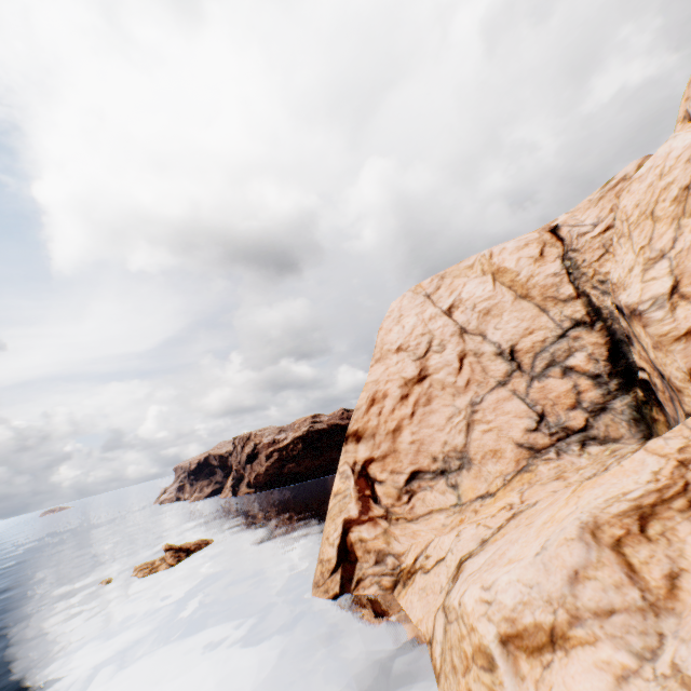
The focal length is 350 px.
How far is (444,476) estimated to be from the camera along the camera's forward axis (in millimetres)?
32531

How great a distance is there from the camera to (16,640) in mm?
32719

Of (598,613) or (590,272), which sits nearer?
(598,613)

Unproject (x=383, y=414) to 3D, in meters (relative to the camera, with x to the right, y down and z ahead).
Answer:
(4.31, 7.71, 38.84)

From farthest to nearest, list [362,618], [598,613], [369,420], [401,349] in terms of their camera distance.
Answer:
[401,349] → [369,420] → [362,618] → [598,613]

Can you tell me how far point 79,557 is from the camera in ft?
208

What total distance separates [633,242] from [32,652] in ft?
181

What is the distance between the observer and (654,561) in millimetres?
10789

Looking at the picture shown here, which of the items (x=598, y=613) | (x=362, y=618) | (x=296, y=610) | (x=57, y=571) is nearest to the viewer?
(x=598, y=613)

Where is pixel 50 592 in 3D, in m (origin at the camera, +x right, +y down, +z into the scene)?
(-39.29, 32.82, 45.97)

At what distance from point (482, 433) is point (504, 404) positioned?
131 inches

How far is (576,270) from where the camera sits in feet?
95.9

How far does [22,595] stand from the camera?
4791 centimetres

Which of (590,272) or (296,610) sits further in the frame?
(590,272)

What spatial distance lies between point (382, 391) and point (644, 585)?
30203mm

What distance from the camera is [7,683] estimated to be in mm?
25234

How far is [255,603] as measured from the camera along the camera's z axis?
2816cm

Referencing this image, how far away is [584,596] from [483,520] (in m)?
13.1

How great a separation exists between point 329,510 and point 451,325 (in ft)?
77.0

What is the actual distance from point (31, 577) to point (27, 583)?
4.46 m

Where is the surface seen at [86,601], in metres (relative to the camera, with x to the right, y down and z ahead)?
(-28.89, 28.64, 38.59)

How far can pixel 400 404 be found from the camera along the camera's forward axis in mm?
38562

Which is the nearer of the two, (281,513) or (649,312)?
(649,312)
